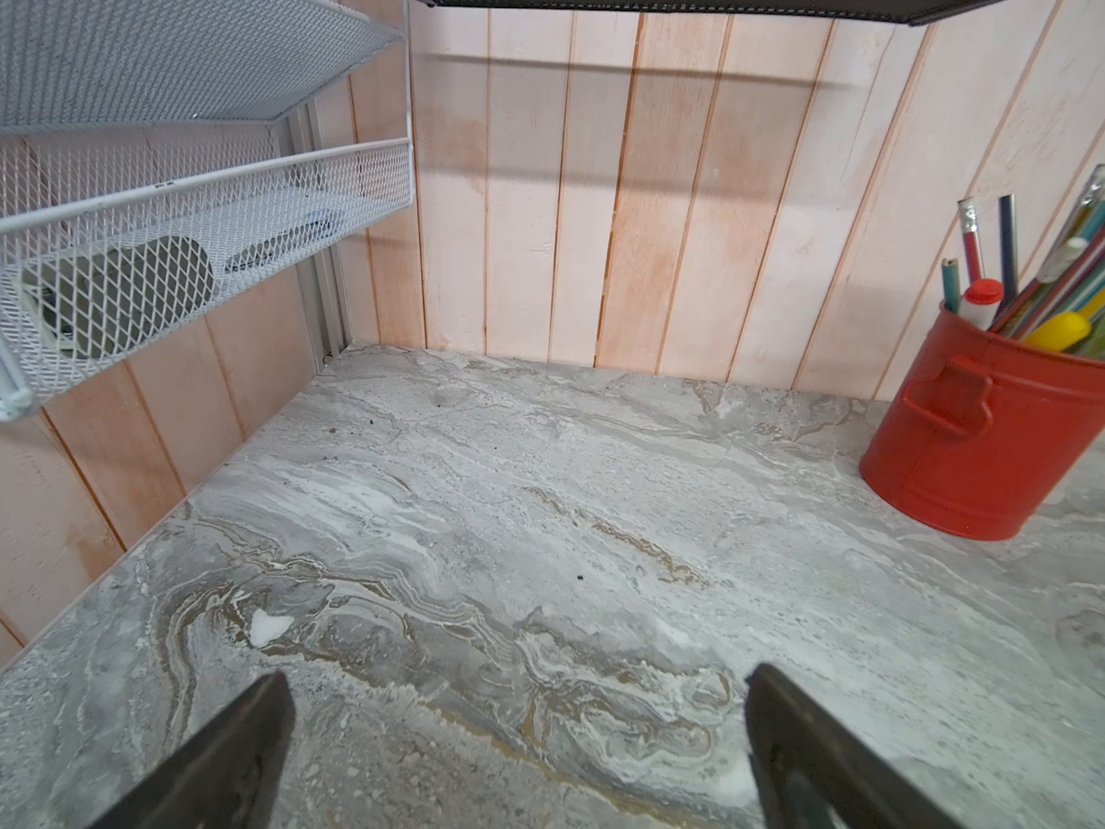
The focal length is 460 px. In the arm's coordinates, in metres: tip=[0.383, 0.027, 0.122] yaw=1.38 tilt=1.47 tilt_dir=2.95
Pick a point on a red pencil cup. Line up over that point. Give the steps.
Red pencil cup: pixel (1000, 410)
Spot straight below the gripper: below the picture
Offset right in the picture ≈ 0.264 m
Offset up in the picture ≈ 0.162 m
Picture right, in the arm's axes = (cos(yaw), sin(yaw)) = (cos(1.38), sin(1.38)) = (0.190, 0.982)
Picture up, in the arm's axes = (-sin(yaw), cos(yaw)) = (-0.982, 0.190)
Move = offset right × picture right + offset up × picture up = 0.264 × (0.190, 0.982) + 0.162 × (-0.982, 0.190) = (-0.109, 0.290) m
Goal = tip + move = (0.383, 0.027) + (-0.109, 0.290) = (0.274, 0.317) m
Length of the move = √((-0.109)² + 0.290²) = 0.310 m
Lined up to begin with (within 0.02 m)? 0.310 ≥ 0.02, so no
